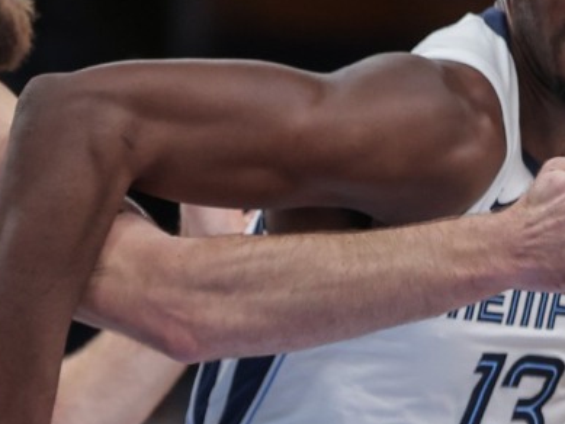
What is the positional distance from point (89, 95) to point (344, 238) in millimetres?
447

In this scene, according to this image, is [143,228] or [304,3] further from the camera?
[304,3]

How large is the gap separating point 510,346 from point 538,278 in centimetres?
61

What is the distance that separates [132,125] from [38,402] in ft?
1.45

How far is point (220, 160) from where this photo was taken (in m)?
2.97

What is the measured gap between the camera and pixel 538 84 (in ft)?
11.3

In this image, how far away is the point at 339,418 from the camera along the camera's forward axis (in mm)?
3450

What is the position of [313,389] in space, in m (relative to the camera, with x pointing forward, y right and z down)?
(3.47, 0.05, 0.32)

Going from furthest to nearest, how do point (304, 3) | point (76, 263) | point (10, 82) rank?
point (304, 3)
point (10, 82)
point (76, 263)

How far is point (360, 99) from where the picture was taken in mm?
3031

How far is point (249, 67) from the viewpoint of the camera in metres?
3.02

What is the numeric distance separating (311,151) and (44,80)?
426 mm

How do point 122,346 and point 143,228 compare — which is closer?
point 143,228

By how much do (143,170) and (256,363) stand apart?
71 cm

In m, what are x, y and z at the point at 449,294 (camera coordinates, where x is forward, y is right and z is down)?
(2.89, 0.25, 0.12)

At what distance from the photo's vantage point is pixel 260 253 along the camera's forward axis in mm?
2984

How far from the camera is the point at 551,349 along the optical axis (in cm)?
350

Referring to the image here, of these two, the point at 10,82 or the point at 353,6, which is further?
the point at 353,6

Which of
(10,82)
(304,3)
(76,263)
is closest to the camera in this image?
(76,263)

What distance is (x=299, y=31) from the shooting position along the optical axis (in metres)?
16.4

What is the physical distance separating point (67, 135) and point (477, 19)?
38.7 inches

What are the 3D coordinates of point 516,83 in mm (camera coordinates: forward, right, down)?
(3423, 411, -226)

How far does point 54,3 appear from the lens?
46.8 ft
